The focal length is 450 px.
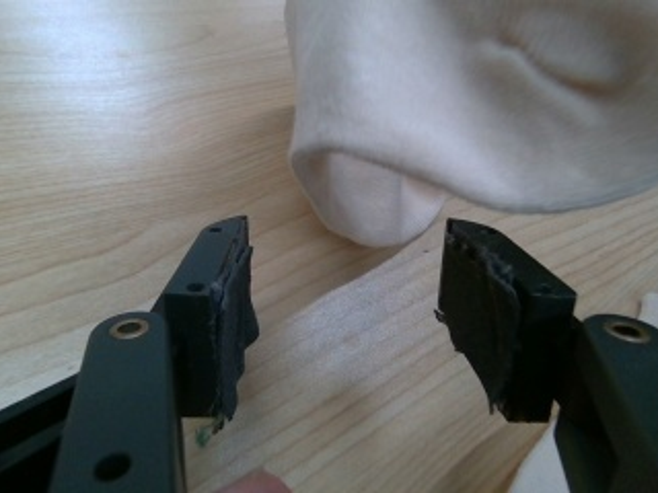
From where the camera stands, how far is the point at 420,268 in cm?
15.3

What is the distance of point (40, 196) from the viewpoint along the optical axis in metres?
0.12

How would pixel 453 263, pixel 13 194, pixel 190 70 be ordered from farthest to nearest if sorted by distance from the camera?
pixel 190 70
pixel 13 194
pixel 453 263

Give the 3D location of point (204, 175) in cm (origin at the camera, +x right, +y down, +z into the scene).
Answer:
(-4.1, -2.4, 14.6)

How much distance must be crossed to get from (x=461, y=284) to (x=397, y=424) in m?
0.05

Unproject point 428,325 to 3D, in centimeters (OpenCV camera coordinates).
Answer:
(3.1, 2.5, 14.0)

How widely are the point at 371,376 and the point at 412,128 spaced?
74mm

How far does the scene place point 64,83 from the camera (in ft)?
0.49

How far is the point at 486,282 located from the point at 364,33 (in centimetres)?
4.9

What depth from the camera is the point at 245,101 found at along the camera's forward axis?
17.4 centimetres

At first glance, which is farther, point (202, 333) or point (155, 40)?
point (155, 40)

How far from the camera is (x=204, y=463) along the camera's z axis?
0.10 m

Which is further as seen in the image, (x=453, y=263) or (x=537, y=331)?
(x=453, y=263)

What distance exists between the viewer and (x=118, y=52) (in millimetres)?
167

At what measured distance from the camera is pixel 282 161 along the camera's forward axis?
0.16 metres

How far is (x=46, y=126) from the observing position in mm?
137

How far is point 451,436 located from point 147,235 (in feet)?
0.33
